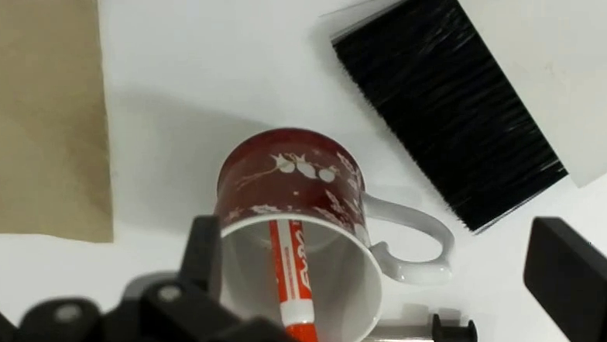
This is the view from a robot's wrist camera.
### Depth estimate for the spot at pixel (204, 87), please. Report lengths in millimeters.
318mm

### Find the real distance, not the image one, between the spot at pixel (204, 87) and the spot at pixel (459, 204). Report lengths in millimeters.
161mm

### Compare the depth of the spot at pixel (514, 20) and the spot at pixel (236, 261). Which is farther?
the spot at pixel (236, 261)

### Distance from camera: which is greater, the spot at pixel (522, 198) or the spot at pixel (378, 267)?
the spot at pixel (522, 198)

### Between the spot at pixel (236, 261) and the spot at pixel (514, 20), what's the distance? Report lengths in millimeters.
193mm

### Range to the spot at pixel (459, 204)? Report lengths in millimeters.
335mm

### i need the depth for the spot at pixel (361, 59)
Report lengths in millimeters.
293mm

